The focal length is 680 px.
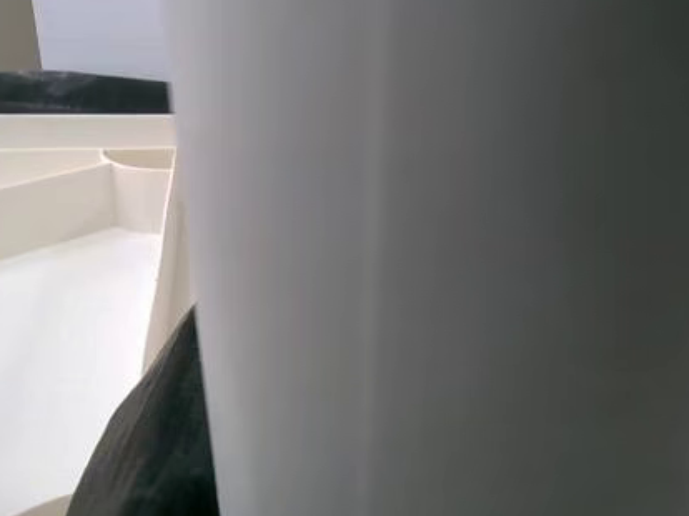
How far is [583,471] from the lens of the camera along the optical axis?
0.06 metres

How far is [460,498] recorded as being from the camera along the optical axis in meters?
0.06

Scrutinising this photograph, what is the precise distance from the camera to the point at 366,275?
0.05 meters

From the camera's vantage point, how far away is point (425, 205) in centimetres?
4.9

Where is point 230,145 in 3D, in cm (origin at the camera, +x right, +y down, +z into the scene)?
(-1.0, -1.0, 5.7)

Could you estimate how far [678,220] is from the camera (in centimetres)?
4.8

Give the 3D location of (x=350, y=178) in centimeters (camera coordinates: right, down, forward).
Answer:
(0.0, -0.6, 5.0)

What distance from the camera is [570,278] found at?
0.163 feet

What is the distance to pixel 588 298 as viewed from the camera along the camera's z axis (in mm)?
50

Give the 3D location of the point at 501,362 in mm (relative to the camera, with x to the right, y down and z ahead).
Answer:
(12, 8, 53)

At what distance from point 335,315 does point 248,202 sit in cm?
1.2

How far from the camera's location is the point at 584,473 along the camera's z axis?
0.06 meters

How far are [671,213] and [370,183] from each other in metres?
0.02

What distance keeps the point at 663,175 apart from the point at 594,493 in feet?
0.10

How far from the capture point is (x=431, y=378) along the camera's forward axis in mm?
55

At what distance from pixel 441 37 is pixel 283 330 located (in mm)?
28
